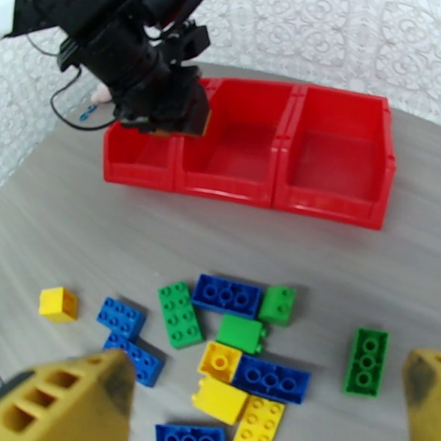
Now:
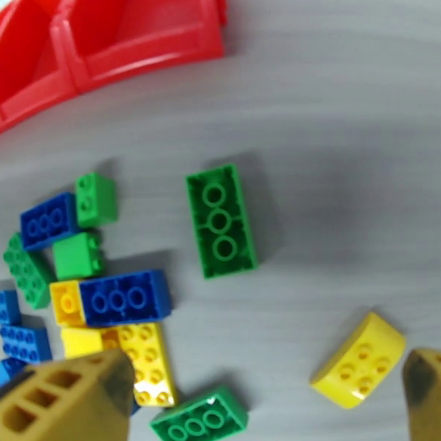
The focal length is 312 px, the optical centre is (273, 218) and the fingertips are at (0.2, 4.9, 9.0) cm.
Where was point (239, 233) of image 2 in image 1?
[376, 373]
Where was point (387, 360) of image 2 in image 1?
out of view
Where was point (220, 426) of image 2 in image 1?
out of view
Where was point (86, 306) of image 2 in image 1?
[238, 371]
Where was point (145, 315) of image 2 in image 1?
[288, 398]
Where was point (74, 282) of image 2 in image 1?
[237, 351]
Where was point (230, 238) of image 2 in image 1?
[369, 374]
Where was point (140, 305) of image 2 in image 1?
[288, 390]
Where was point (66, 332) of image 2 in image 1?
[209, 381]
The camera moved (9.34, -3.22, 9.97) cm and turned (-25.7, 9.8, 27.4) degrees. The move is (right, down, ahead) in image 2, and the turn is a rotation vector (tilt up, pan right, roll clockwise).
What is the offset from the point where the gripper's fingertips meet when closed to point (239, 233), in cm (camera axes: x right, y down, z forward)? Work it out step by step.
Same point in image 1: (376, 373)
Lens distortion: too large to triangulate
Estimated depth: about 18.4 cm
Right of the camera = (x - centre x) * depth / focal length = (239 - 273) * 18.4 / 312 = -2.0 cm
Down from the camera = (y - centre y) * depth / focal length = (233 - 218) * 18.4 / 312 = 0.9 cm
From the fingertips = (right, down, depth) - fingertips = (-2.0, 0.9, 18.4) - (0.2, 4.9, 9.0) = (-2.2, -4.0, 9.4) cm
Between the fingers? no
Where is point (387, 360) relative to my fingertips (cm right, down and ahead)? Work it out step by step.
Same point in image 1: out of view, so can't triangulate
Estimated depth: about 16.1 cm
Right of the camera: about 6.8 cm
Down from the camera: about 8.4 cm
From the fingertips = (right, down, depth) - fingertips = (6.8, 8.4, 16.1) - (0.2, 4.9, 9.0) = (6.6, 3.5, 7.1) cm
Between the fingers? no
